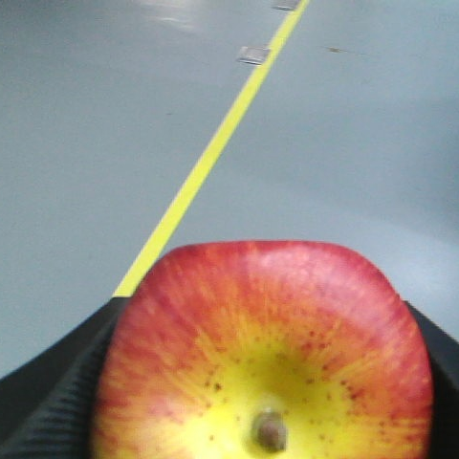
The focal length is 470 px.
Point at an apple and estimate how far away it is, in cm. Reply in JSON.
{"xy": [255, 349], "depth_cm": 9.5}
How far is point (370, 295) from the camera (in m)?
0.10
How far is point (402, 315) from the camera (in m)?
0.10
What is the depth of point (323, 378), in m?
0.10
